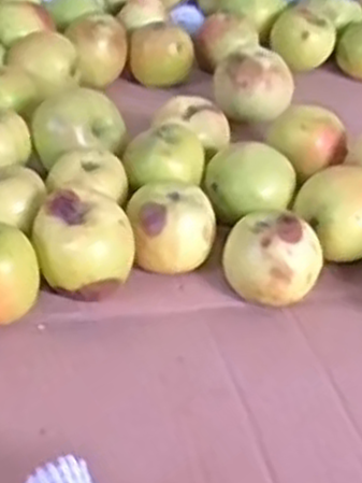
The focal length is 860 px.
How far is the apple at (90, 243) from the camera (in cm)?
57.1
